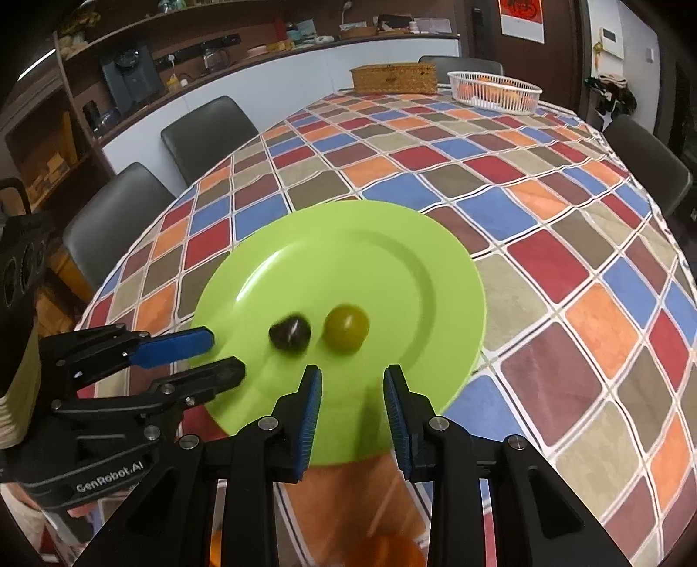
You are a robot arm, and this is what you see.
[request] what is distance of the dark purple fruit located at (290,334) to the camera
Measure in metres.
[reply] 0.16 m
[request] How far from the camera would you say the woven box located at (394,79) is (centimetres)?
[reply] 58 cm
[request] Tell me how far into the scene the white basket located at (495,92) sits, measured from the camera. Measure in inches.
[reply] 17 in
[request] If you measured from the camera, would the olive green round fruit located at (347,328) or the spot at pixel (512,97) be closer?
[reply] the olive green round fruit located at (347,328)
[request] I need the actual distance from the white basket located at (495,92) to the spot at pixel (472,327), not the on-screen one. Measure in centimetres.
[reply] 66 cm
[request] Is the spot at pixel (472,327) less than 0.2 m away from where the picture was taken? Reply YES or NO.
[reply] YES
